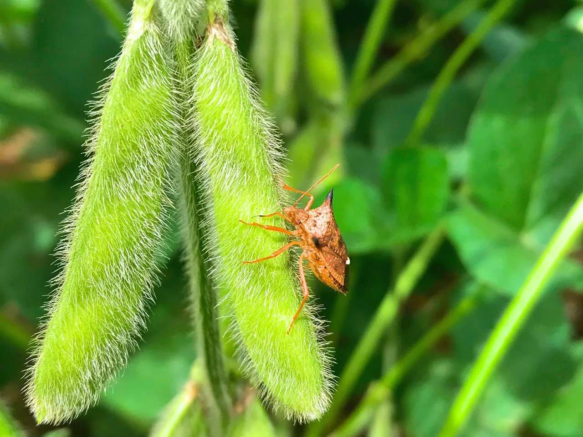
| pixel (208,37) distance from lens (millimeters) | 84 |
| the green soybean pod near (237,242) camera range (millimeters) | 88 |
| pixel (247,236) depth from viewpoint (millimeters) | 88 |
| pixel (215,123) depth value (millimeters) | 84 |
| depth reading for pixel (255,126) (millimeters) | 86 |
